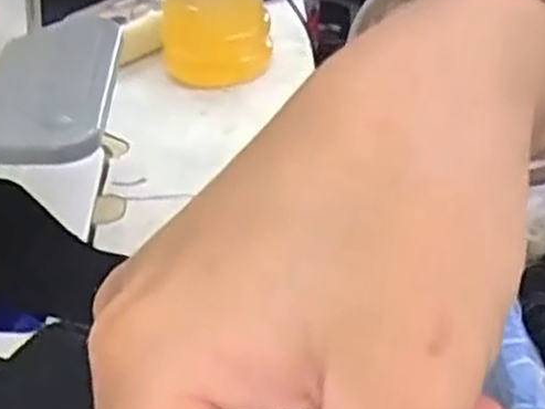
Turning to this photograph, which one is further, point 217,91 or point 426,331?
point 217,91

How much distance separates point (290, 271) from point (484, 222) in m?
0.033

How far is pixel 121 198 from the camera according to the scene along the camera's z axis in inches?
17.28

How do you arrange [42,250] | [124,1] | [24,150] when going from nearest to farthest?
1. [24,150]
2. [42,250]
3. [124,1]

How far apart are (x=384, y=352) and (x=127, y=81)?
434 millimetres

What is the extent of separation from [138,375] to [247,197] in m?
0.032

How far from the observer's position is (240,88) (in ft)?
1.717

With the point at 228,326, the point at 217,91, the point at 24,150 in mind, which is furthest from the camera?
the point at 217,91

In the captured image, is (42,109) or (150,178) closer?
(42,109)

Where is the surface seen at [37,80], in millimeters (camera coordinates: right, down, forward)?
(-95, -50, 343)

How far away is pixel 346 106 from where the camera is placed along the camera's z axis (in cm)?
14.4

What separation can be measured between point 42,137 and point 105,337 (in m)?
0.184

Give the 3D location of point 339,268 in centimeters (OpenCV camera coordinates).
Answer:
(1.0, 1.0, 13.2)

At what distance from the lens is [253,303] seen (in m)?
0.131

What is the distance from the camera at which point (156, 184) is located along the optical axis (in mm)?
443

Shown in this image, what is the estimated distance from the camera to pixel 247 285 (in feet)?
0.430

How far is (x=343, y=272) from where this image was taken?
13.2 centimetres

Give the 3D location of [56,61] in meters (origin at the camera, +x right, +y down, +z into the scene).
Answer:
(-0.091, -0.060, 0.357)

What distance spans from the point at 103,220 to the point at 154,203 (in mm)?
26

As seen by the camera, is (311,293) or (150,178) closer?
(311,293)

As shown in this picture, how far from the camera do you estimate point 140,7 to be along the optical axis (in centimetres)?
58.2

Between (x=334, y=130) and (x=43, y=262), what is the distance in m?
0.273

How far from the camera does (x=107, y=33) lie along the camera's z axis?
1.258 ft
